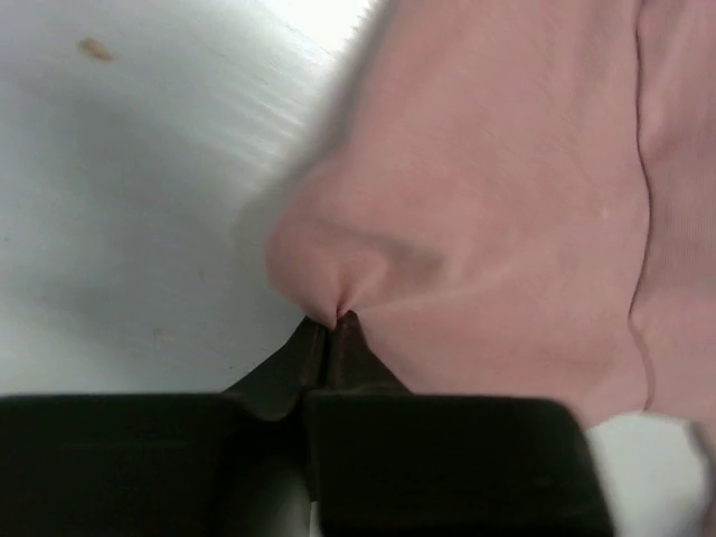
What's the distance to point (555, 322) from the camera position, in cm?
Answer: 17.5 centimetres
What's the camera depth reading for point (690, 87), in cm?
Answer: 13.7 centimetres
Which sits in front relative to the camera, point (628, 255) or point (65, 275)?
Answer: point (65, 275)
